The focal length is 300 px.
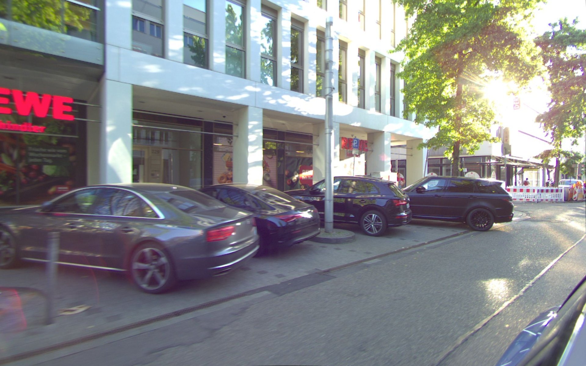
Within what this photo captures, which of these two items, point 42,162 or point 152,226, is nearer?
point 152,226

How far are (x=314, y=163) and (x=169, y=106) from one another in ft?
20.4

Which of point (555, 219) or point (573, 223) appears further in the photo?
point (555, 219)

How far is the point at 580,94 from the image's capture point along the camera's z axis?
71.9 ft

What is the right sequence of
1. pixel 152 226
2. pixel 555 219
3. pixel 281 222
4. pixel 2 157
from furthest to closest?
pixel 555 219
pixel 2 157
pixel 281 222
pixel 152 226

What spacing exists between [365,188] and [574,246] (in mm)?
4851

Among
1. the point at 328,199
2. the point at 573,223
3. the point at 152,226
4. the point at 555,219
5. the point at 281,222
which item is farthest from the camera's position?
the point at 555,219

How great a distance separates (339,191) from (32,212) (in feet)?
23.5

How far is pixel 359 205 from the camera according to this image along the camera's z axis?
8.89 metres

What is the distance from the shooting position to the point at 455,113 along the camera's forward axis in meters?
11.7

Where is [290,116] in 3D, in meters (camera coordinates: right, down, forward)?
(0.04, -2.41, 11.91)

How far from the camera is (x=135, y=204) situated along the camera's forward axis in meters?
4.61

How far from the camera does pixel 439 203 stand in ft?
34.2

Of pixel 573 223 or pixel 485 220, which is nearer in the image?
pixel 485 220

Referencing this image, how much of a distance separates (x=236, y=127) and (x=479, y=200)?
27.9ft

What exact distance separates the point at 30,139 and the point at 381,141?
14.0 m

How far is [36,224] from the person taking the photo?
16.1 feet

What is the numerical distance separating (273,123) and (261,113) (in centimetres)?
383

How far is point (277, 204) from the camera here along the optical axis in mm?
6297

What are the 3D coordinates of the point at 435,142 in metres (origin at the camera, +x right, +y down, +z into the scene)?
(6.38, -1.55, 13.16)

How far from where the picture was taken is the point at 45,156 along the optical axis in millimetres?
9543

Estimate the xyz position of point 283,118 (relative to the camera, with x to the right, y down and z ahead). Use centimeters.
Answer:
(-24, -245, 1268)

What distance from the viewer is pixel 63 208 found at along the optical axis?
16.4 feet
